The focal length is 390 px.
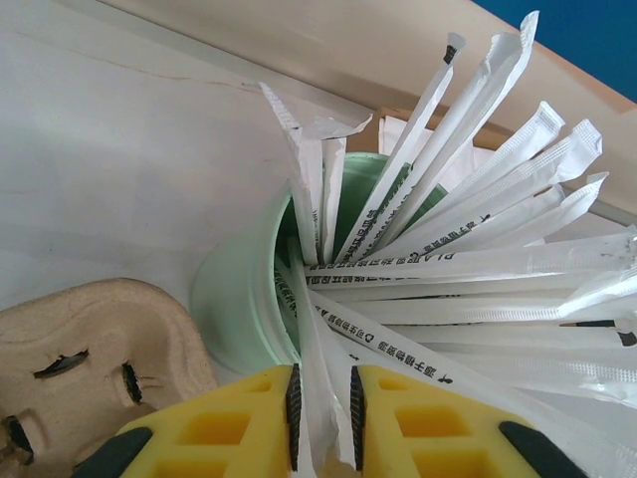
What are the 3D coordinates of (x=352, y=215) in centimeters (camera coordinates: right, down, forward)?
(1.6, -1.1, 19.1)

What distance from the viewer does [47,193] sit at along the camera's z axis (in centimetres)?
23.9

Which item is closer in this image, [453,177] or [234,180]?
[234,180]

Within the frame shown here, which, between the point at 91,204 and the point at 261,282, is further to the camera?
the point at 91,204

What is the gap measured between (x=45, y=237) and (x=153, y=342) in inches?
4.73

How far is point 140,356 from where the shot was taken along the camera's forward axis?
181mm

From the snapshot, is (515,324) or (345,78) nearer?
(515,324)

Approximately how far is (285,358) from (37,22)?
0.281m

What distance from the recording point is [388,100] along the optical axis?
0.381 m

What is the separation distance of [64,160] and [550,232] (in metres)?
0.274

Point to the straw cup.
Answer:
(234, 300)

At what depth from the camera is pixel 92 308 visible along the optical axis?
0.154 m

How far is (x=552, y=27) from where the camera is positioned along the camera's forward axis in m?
0.286

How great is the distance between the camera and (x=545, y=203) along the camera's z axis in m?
0.150

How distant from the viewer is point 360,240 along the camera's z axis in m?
0.188

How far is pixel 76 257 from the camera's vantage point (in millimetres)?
239

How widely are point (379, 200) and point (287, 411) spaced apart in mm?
114

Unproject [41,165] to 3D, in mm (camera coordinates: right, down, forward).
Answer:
(-172, -45, 240)
